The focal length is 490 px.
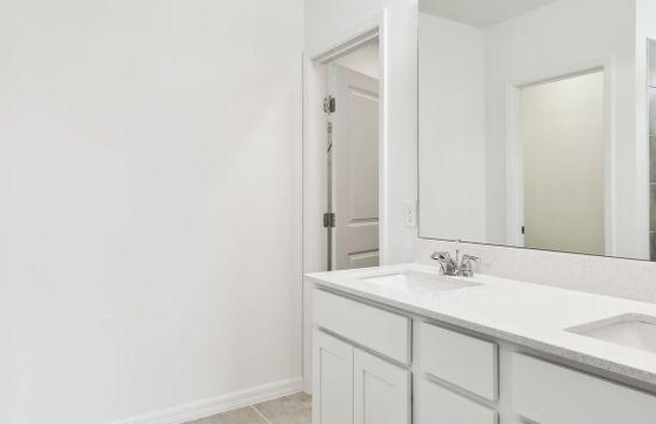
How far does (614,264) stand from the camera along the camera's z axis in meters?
1.42

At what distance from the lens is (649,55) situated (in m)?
1.30

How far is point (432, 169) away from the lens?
2.11 meters

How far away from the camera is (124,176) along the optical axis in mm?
2589

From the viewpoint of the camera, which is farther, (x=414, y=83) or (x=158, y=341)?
(x=158, y=341)

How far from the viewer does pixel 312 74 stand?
303cm

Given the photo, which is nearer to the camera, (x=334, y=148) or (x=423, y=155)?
(x=423, y=155)

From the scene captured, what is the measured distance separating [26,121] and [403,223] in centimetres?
182

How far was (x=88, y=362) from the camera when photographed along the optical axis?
2.54 m

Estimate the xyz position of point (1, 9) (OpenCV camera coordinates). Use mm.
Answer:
(-1466, -922, 2303)

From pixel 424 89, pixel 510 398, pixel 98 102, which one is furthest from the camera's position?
pixel 98 102

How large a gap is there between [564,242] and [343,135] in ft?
5.79

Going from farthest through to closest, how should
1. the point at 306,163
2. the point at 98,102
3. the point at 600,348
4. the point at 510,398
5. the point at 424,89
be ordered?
the point at 306,163 → the point at 98,102 → the point at 424,89 → the point at 510,398 → the point at 600,348

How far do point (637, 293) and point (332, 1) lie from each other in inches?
87.3

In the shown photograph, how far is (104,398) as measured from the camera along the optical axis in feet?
8.43

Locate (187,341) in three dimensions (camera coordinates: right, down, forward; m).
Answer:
(-0.75, 0.70, 2.77)

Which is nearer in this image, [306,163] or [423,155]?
[423,155]

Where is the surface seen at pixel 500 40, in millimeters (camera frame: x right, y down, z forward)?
(652, -646, 1765)

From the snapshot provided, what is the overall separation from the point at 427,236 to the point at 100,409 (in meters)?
1.83

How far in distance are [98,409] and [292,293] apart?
1155mm

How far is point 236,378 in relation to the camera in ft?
9.57

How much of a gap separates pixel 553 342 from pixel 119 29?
2.49m

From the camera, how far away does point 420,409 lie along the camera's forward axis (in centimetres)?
137
